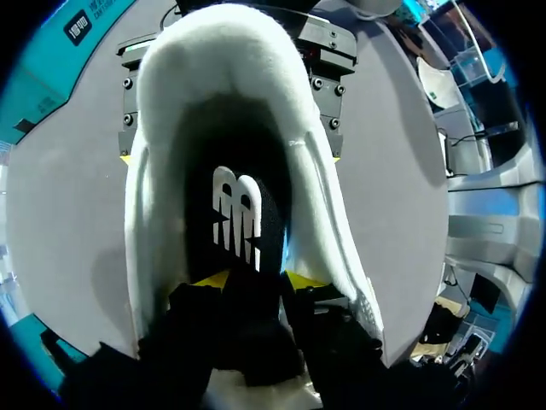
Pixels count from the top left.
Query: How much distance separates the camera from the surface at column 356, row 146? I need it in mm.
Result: Roughly 162 mm.
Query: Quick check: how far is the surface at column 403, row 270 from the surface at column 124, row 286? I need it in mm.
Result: Roughly 323 mm.
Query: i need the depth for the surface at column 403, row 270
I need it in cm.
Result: Roughly 17.6 cm.
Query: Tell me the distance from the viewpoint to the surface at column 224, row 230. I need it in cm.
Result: Roughly 10.5 cm.
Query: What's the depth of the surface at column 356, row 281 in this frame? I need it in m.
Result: Roughly 0.064 m.
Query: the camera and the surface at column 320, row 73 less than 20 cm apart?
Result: Yes.
